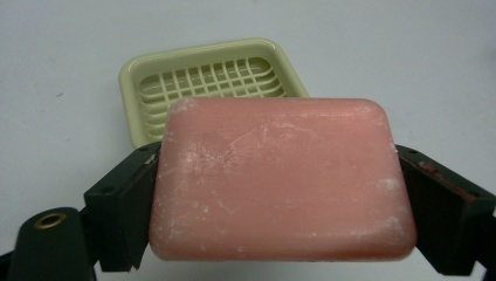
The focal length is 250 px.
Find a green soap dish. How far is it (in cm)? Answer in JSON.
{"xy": [241, 68], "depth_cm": 20.7}
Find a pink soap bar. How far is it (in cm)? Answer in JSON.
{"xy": [280, 187], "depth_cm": 7.2}
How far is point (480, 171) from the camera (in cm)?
21.2
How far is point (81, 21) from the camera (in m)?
0.225
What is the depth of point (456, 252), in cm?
6.5
